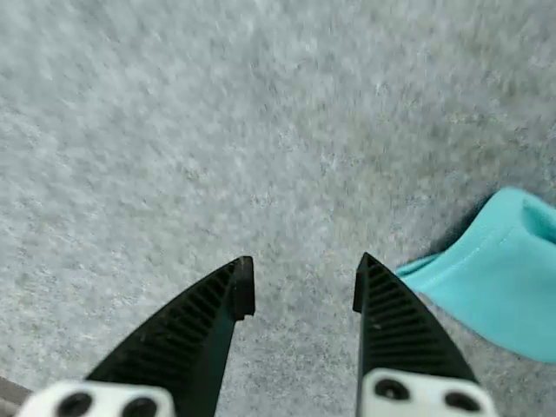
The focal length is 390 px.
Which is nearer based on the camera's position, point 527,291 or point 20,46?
point 20,46

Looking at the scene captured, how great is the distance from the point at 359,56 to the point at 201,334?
15.4 cm

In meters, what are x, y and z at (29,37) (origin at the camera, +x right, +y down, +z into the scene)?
(-0.117, -0.082, 0.194)

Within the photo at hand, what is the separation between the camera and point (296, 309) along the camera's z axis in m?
0.241

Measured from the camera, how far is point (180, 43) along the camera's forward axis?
19.4cm

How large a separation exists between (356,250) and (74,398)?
0.178m

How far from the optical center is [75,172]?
216mm

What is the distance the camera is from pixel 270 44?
0.193 meters

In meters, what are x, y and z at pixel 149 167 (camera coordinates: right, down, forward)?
(-0.064, -0.020, 0.214)

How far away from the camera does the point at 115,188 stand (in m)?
0.218

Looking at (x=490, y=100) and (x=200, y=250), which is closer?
(x=490, y=100)

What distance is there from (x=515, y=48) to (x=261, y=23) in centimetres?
12.3

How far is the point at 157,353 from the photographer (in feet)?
0.290

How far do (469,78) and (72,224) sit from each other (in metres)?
0.224

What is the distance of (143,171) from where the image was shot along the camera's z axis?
21.5 cm

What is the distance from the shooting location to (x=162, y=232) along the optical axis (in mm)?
226

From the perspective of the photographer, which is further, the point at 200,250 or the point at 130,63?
the point at 200,250
